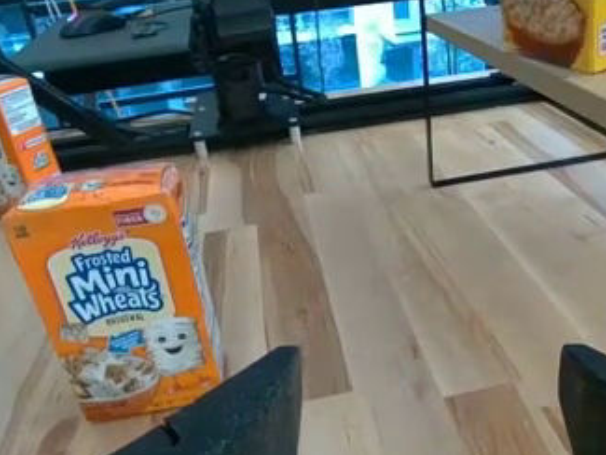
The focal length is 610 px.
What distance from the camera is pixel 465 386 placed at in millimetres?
308

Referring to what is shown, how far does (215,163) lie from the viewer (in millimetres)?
681

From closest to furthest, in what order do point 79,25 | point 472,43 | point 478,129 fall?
1. point 472,43
2. point 478,129
3. point 79,25

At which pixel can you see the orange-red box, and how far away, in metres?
(118,310), 0.303 metres

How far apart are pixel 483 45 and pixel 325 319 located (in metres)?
0.194

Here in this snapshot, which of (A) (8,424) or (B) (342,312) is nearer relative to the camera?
(A) (8,424)

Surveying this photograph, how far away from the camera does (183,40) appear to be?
3.525 feet

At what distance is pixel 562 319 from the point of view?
1.127ft

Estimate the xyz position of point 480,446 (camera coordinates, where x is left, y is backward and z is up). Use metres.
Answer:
(-0.083, -0.270, -0.103)

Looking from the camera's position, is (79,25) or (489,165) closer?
(489,165)

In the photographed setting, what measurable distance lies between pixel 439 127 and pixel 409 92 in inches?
4.30

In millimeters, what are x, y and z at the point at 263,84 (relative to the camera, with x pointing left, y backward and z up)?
(42, -731, 166)

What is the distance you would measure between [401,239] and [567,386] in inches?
14.58

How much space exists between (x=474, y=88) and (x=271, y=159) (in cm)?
29.6

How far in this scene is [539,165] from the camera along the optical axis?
1.817ft

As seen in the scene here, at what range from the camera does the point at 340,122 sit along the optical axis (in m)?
0.737

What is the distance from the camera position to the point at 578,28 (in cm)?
27.3

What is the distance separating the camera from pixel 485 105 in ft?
2.451
